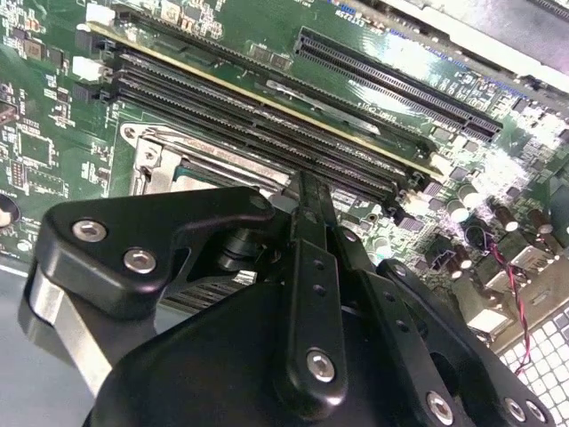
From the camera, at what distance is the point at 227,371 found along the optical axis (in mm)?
62

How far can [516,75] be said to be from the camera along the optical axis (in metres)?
0.076

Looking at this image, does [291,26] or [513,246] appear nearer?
[291,26]

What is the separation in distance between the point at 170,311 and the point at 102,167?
0.106m

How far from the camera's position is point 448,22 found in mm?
71

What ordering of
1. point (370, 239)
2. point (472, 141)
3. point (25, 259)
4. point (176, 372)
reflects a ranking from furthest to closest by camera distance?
point (25, 259)
point (370, 239)
point (472, 141)
point (176, 372)

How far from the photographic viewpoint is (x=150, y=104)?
0.156 metres

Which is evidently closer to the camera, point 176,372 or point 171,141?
point 176,372

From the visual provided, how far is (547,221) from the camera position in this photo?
0.166m

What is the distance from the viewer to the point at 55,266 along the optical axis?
66 millimetres

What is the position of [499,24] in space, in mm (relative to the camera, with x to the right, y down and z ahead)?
(44, -38, 71)

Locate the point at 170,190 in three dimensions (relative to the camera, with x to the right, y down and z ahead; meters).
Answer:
(-0.057, -0.011, 0.178)

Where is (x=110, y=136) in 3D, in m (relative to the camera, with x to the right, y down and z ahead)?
(-0.084, -0.037, 0.171)

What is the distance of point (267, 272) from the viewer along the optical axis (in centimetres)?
10.7

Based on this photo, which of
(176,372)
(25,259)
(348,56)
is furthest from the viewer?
(25,259)

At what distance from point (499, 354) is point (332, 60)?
0.169 metres

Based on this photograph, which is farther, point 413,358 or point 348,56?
point 348,56

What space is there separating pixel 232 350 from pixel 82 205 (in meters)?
0.044

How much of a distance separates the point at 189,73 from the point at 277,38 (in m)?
0.039

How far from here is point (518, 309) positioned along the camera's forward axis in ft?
0.518

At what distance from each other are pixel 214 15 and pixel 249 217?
0.088m

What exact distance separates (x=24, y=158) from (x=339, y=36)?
169mm

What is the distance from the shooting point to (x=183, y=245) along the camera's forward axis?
0.290ft
